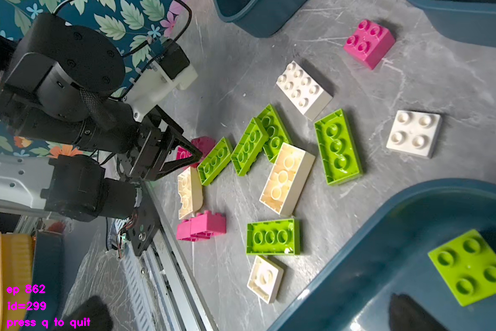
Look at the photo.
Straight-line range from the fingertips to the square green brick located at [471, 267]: 0.155 metres.
